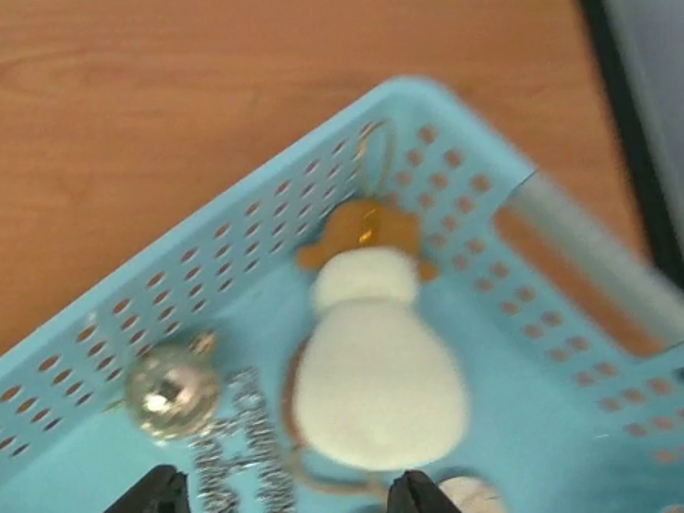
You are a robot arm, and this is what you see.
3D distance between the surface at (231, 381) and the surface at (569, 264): 6.1 inches.
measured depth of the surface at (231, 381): 10.3 inches.
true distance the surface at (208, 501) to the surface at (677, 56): 15.8 inches.
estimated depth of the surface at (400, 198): 11.3 inches.
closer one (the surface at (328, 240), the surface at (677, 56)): The surface at (328, 240).
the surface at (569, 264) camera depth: 10.6 inches.
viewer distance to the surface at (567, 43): 15.4 inches.
